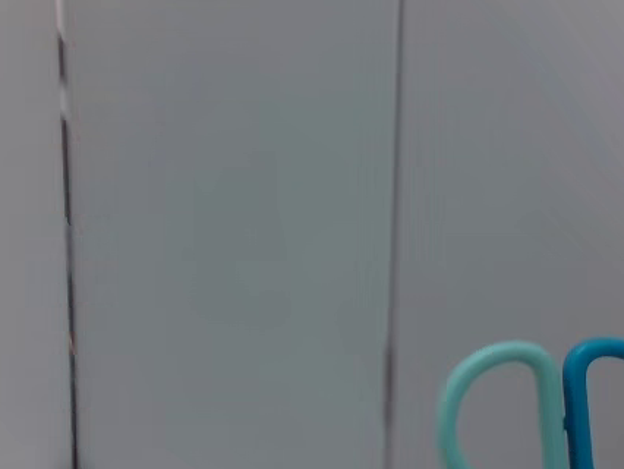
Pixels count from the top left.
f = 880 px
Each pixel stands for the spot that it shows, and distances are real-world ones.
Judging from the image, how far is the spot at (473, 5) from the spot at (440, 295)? about 6.1 in
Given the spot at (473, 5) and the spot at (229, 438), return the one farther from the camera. the spot at (229, 438)
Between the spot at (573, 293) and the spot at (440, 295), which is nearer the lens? the spot at (573, 293)
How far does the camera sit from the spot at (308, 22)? about 21.4 in
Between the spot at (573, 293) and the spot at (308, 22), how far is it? about 9.4 in
